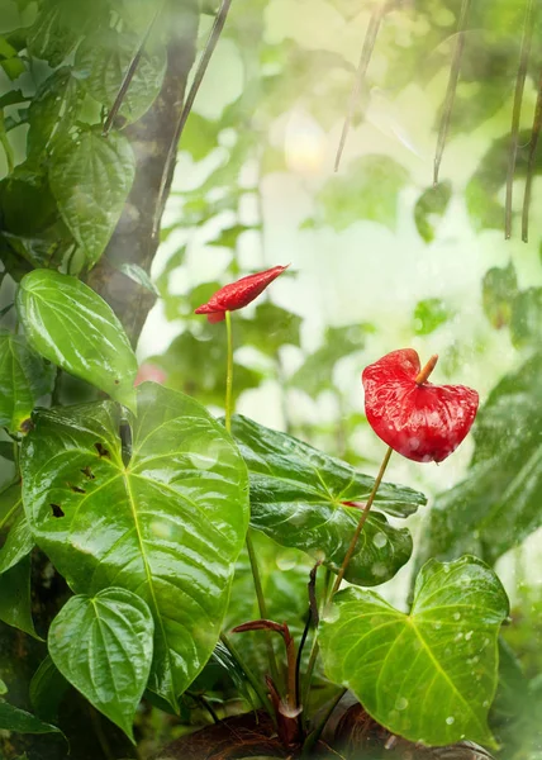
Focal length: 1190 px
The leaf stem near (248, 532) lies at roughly 109.4cm from the camera.
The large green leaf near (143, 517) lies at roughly 95.7cm from the camera.
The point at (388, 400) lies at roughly 94.0cm from the camera.
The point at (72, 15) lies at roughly 106.2cm from the camera.
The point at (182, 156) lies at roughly 110.5cm from the camera.
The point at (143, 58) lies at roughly 105.3cm from the camera.
